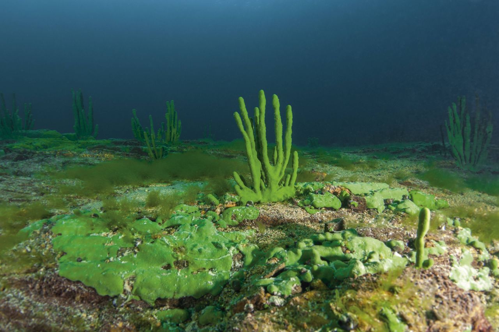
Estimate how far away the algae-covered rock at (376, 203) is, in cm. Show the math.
Edge pixels: (377, 192), (377, 212)
Physical size: about 28.5 cm
Size in pixels = 212 - 192 = 20 px
Focal length: about 220 px
Depth = focal length * physical size / size in pixels = 220 * 28.5 / 20 = 313.5 cm
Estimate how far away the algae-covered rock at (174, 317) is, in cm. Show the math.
Edge pixels: (156, 316), (189, 316)
Physical size: about 23.9 cm
Size in pixels = 189 - 156 = 33 px
Depth = focal length * physical size / size in pixels = 220 * 23.9 / 33 = 159.3 cm
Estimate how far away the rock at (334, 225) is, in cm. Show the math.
Edge pixels: (323, 227), (345, 223)
Physical size: about 25.8 cm
Size in pixels = sqrt((345 - 323)^2 + (227 - 223)^2) = 22 px
Depth = focal length * physical size / size in pixels = 220 * 25.8 / 22 = 258.0 cm
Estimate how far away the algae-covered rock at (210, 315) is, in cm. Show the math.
Edge pixels: (198, 316), (222, 316)
Physical size: about 16.4 cm
Size in pixels = 222 - 198 = 24 px
Depth = focal length * physical size / size in pixels = 220 * 16.4 / 24 = 150.3 cm
